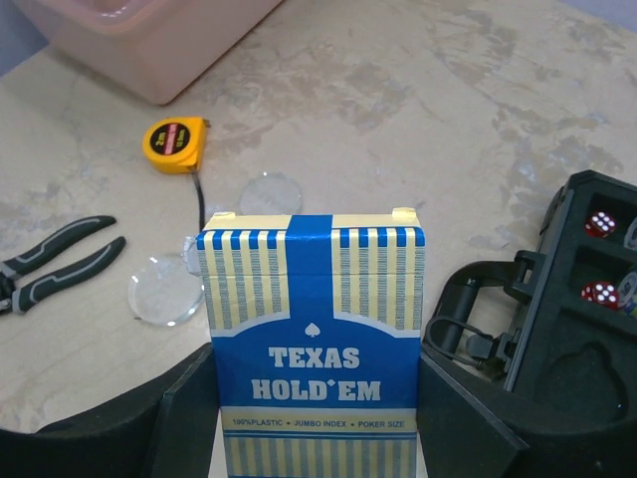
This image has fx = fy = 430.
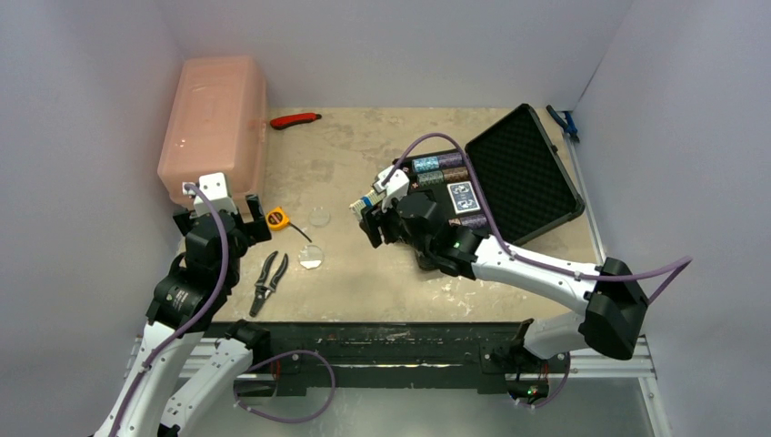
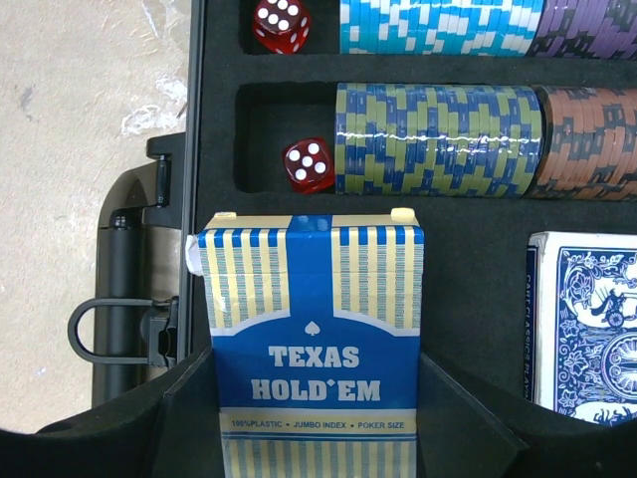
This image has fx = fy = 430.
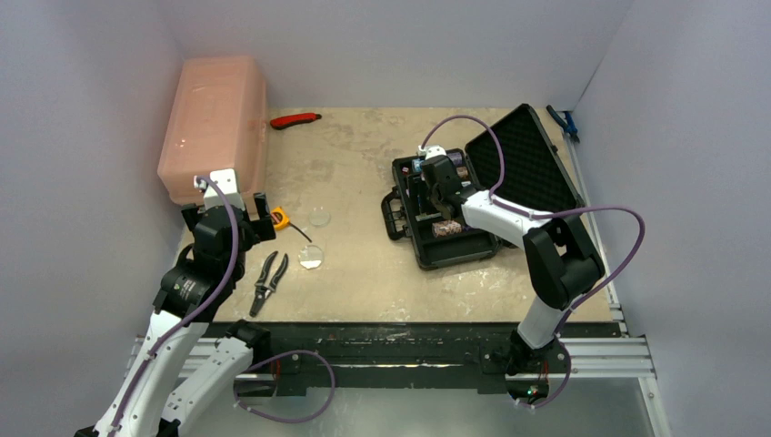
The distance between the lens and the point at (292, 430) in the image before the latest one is 13.0 cm.
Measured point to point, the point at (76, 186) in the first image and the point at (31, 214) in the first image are 4.8 cm apart.
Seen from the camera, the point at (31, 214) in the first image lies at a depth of 41.8 cm.
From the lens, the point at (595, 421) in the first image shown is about 27.7 cm away.
